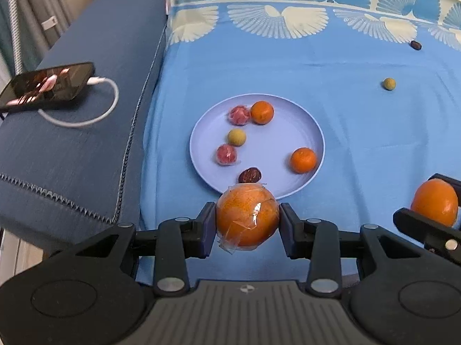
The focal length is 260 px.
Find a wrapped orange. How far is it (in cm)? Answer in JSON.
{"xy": [247, 216], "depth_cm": 12.9}
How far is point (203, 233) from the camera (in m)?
0.102
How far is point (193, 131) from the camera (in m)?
0.393
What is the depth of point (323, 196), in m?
0.352
